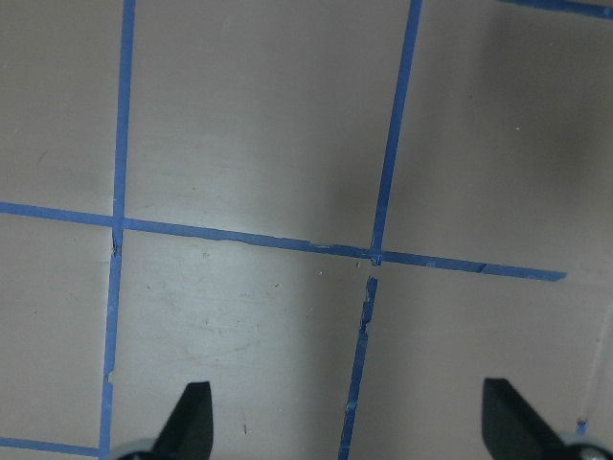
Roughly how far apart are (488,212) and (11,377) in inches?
18.74

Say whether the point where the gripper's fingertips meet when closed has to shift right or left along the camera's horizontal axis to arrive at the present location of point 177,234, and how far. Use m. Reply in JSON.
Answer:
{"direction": "left", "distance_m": 0.131}

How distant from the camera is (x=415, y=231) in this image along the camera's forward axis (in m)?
0.41

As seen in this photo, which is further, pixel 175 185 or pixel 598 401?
pixel 598 401

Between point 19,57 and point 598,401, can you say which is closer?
point 19,57

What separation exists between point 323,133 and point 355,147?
31 mm

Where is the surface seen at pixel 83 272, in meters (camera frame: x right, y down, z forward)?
(-0.206, 0.037, 0.406)

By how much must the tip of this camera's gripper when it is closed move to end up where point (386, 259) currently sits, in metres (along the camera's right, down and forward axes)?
(0.059, -0.032, 0.250)

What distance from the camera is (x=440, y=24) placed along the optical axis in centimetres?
37.5

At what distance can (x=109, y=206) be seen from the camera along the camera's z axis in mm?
396

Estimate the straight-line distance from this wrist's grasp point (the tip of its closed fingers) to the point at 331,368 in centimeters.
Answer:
27.8

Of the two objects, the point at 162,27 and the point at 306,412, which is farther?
the point at 306,412

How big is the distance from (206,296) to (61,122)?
197 mm

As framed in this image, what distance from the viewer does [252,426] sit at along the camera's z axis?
0.44 meters

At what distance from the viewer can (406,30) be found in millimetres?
375

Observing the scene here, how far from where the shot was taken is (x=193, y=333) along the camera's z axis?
419 millimetres

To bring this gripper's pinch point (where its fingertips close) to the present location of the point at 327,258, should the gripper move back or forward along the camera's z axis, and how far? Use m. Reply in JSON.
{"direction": "forward", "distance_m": 0.248}

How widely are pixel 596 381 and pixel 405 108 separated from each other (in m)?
0.33

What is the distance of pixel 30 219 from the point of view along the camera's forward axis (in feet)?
1.30

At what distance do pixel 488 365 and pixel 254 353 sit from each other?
0.748 feet

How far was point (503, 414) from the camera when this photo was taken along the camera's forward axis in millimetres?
129

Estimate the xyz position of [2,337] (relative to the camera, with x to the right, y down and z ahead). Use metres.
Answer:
(-0.288, 0.100, 0.415)

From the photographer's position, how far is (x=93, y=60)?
14.70 inches

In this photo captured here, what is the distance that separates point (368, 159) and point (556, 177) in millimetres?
171

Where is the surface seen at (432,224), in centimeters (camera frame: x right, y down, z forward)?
(11.3, -0.6, 40.6)

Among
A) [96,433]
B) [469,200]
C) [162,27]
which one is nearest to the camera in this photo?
[162,27]

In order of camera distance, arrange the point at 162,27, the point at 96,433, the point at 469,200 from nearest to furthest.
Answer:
1. the point at 162,27
2. the point at 469,200
3. the point at 96,433
